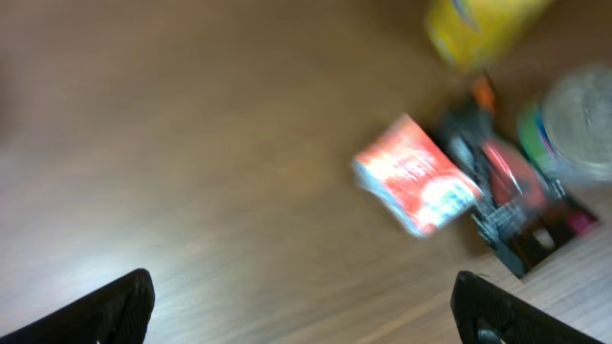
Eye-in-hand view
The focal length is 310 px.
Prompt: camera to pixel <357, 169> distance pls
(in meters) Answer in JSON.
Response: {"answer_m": 0.273}

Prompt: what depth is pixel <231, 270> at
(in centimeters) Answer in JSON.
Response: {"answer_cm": 26.9}

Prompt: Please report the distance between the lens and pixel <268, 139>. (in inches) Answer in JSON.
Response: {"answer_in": 11.5}

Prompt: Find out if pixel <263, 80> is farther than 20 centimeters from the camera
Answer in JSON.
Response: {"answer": true}

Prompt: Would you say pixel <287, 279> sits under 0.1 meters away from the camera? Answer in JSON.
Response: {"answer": false}

